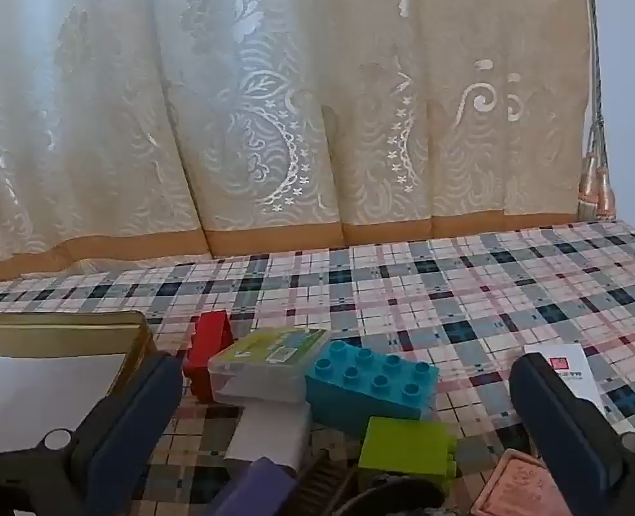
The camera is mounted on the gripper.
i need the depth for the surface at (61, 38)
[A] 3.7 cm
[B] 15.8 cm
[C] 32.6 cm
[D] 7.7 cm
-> [C] 32.6 cm
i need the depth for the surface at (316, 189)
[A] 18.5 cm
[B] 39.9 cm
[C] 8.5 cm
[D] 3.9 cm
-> [B] 39.9 cm
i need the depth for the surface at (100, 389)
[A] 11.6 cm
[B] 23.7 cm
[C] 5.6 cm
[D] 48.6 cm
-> [B] 23.7 cm
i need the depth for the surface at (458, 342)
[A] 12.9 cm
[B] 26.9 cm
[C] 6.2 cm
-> [B] 26.9 cm
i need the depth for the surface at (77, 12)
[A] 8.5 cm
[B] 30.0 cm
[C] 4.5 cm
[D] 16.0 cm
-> [B] 30.0 cm
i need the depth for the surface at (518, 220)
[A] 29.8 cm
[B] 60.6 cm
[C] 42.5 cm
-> [C] 42.5 cm
